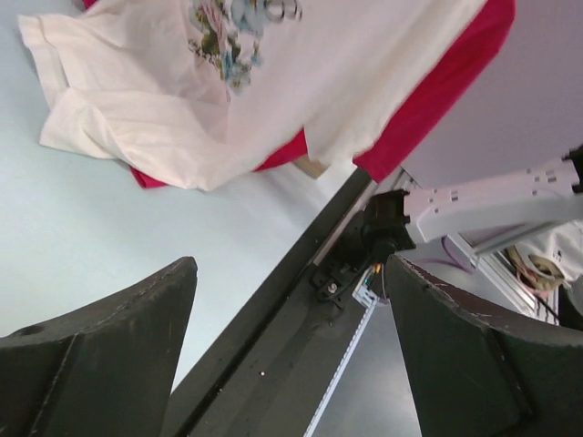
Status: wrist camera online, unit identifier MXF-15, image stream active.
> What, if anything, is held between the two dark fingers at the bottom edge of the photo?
Nothing is held between the two dark fingers.
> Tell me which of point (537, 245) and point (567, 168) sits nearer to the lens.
point (567, 168)
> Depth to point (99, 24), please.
546 millimetres
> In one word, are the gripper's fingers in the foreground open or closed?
Open
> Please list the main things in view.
Cream and red fabric, white table, robot arm, dark gripper fingers, cables
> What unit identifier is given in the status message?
The unit identifier is MXF-15.
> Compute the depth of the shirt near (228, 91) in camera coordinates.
460 millimetres
